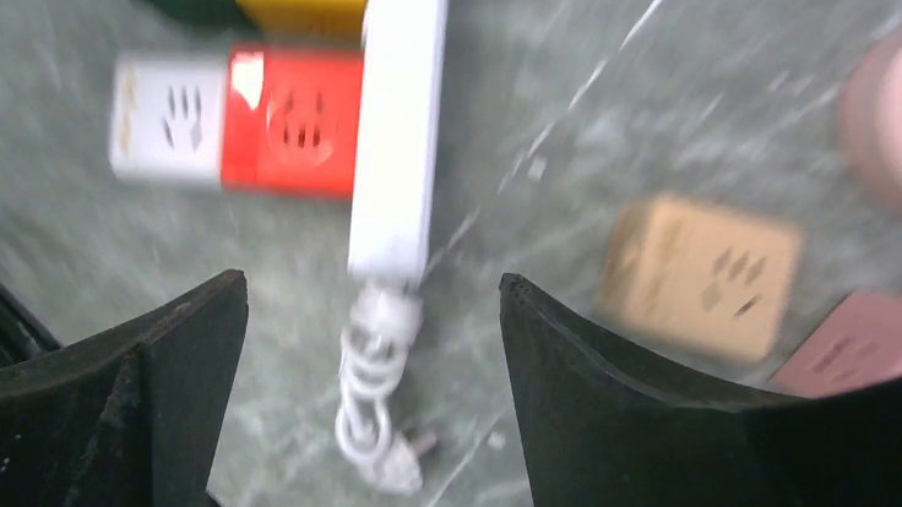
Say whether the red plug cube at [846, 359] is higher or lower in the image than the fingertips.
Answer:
In the image, the red plug cube at [846, 359] appears lower than the fingertips.
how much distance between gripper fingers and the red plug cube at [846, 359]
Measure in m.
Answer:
I'd put it at 0.216m.
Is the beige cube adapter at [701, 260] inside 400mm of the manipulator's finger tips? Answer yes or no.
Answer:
Yes
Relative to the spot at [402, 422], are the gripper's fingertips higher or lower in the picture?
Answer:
The gripper's fingertips are higher in the picture.
